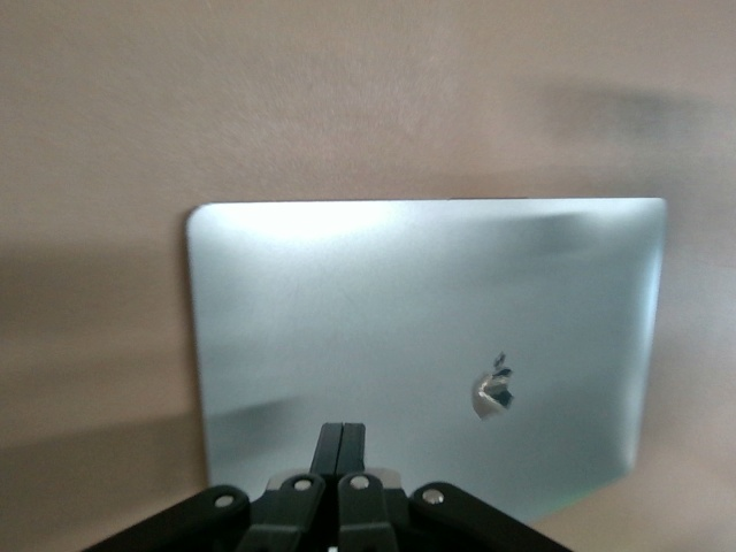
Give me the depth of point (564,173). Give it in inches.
10.6 in
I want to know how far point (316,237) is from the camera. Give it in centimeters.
19.9 cm
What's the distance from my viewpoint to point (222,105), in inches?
6.9 in
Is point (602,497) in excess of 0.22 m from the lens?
yes
